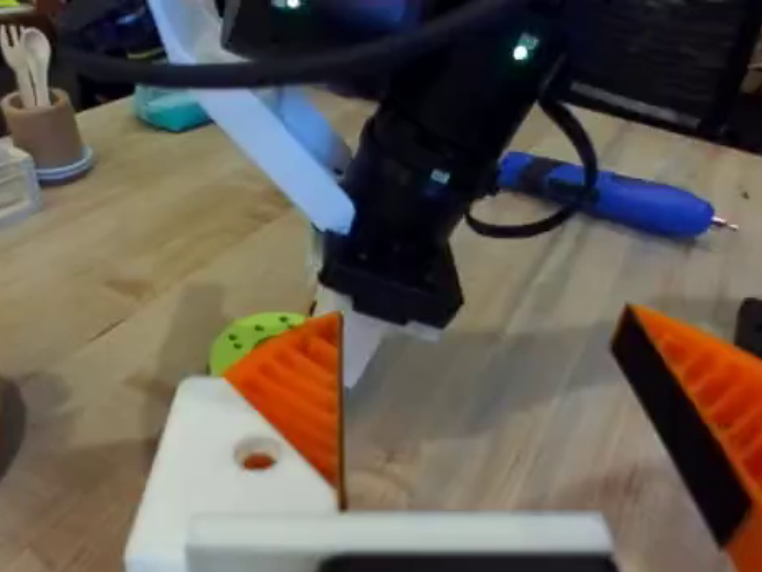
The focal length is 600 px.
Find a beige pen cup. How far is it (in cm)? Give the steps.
Pixel: (45, 133)
Endpoints: (13, 138), (74, 117)
Apparent size = sqrt((74 - 13)^2 + (138 - 117)^2) = 65 px
Real size ≈ 5.6 cm
Distance = focal length * real size / apparent size = 600 * 5.6 / 65 = 51.7 cm
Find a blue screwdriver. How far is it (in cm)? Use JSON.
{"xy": [655, 207], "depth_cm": 57.0}
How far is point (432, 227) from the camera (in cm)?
26.6
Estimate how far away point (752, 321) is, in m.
0.460
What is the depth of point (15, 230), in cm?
49.8
